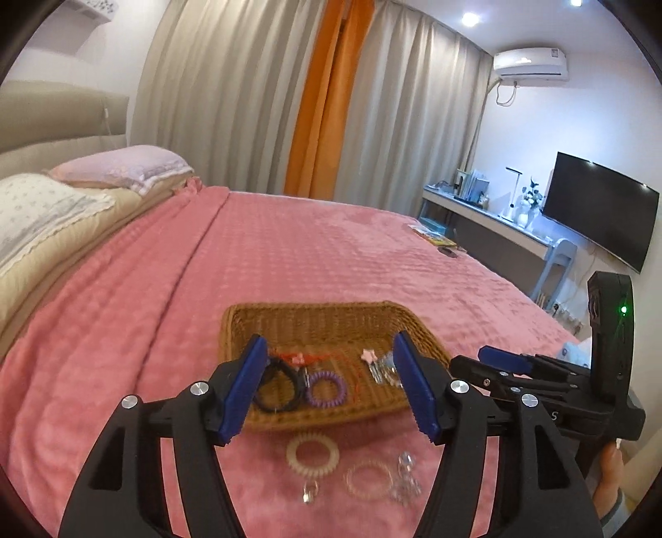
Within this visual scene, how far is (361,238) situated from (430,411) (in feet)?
2.818

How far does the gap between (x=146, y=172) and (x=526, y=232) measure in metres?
1.871

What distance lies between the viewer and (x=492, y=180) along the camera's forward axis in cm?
191.8

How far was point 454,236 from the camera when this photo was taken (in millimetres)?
2221

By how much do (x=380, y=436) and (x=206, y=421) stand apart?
25.5 centimetres

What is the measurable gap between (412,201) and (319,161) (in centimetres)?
95.1

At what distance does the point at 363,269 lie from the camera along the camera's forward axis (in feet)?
2.178

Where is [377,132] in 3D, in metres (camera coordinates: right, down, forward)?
(0.395, -1.207, 1.904)

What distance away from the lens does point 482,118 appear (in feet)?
6.247

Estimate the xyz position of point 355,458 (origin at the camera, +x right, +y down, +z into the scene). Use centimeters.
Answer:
(2.7, 19.6, 22.0)

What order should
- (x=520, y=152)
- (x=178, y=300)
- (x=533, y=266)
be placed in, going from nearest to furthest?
(x=178, y=300)
(x=533, y=266)
(x=520, y=152)

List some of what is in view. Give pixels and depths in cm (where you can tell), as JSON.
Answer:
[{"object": "pink star", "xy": [369, 356], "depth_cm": 34.1}, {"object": "purple coil tie", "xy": [326, 389]}, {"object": "black hair tie", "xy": [276, 389]}, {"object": "cream coil tie", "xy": [313, 453]}, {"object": "red cord", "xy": [308, 356]}, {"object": "desk", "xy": [487, 215], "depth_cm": 148.4}]

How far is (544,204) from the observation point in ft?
4.491

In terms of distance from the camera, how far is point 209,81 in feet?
4.389

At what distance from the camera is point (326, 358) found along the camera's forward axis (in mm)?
347

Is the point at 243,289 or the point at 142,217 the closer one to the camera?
the point at 243,289

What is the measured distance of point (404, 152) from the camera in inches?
78.98

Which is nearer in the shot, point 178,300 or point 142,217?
point 178,300
